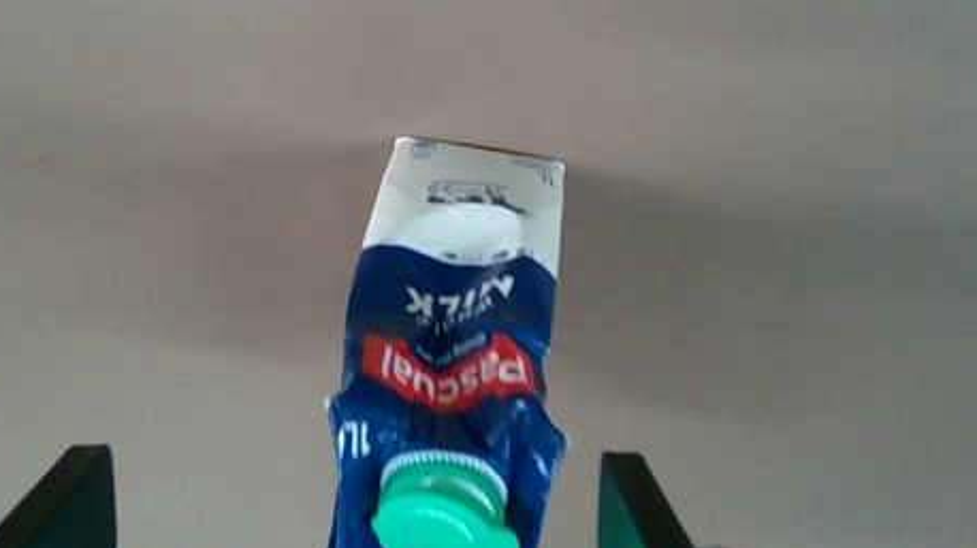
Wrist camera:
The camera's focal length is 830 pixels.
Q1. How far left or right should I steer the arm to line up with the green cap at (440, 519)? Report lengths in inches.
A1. Best guess: 0.6 inches right.

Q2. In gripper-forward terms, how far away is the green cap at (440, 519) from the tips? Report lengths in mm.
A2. About 22 millimeters along the axis.

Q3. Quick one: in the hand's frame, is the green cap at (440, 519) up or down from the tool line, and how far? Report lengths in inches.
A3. Shift 0.9 inches down.

